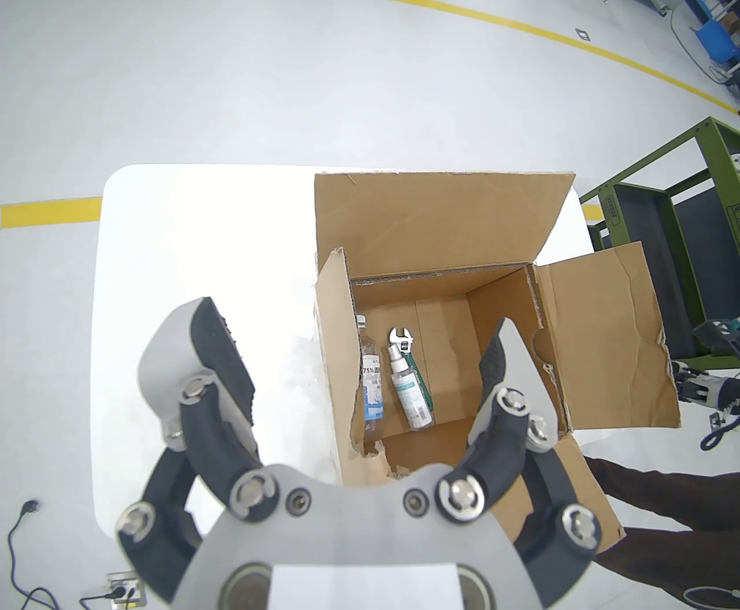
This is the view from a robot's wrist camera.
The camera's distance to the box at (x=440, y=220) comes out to 29.7 cm.
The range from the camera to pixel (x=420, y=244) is 31.5 cm.
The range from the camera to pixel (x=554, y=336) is 36.7 cm.
